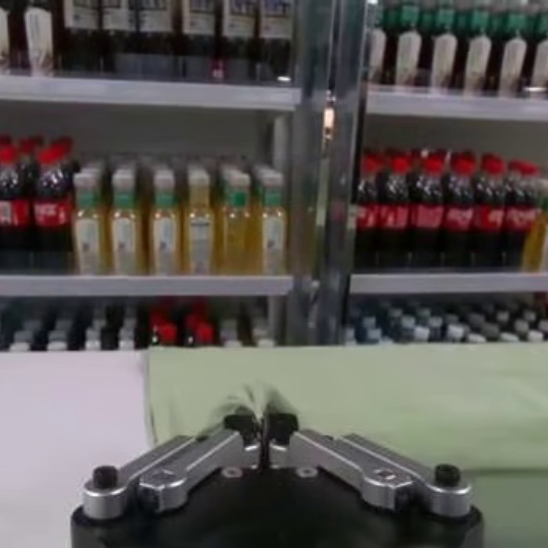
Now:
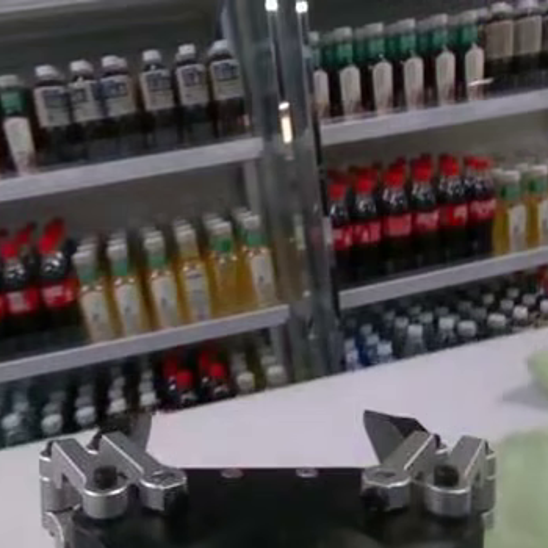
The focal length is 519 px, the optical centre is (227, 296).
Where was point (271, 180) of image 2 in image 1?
[302, 140]
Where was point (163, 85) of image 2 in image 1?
[206, 7]
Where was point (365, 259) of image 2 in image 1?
[386, 245]
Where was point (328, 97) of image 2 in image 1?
[381, 61]
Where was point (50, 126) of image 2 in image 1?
[75, 27]
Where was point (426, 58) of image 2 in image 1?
[496, 41]
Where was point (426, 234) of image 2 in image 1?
[455, 231]
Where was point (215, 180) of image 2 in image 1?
[242, 128]
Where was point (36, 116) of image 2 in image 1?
[62, 12]
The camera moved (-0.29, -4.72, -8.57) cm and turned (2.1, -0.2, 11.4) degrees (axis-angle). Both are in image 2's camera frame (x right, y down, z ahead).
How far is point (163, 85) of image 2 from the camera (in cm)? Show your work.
In image 1: (206, 7)
Lens distortion: small
Corrected for the turn = (206, 7) rotated by (-2.1, 0.2, -11.4) degrees = (154, 41)
Parallax in y = 41 − 85 = -44 px
Pixels from centre = 41 − 296 = -255 px
Depth = (focal length × move down − pixels from centre × move ahead) / parallax = (519 × (-4.72) − (-255) × (-8.57)) / (-44) = (-2449.68 − 2185.35) / (-44) = -4635.03 / (-44) = 105.3 cm
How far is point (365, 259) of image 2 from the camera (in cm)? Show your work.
In image 1: (386, 245)
Lens distortion: small
Corrected for the turn = (386, 245) rotated by (-2.1, 0.2, -11.4) degrees = (376, 234)
Parallax in y = 234 − 259 = -25 px
Pixels from centre = 234 − 296 = -62 px
Depth = (focal length × move down − pixels from centre × move ahead) / parallax = (519 × (-4.72) − (-62) × (-8.57)) / (-25) = (-2449.68 − 531.34) / (-25) = -2981.02 / (-25) = 119.2 cm
